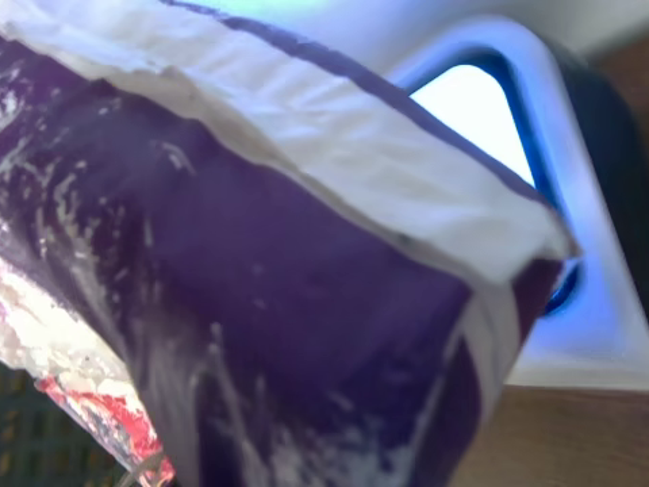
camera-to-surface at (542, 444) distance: 20.1 centimetres
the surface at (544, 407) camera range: 20.3 centimetres
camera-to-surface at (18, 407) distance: 36.9 centimetres
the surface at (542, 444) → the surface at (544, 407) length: 1.5 centimetres
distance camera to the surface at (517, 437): 21.1 centimetres
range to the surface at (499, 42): 13.9 centimetres
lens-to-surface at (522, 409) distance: 21.1 centimetres
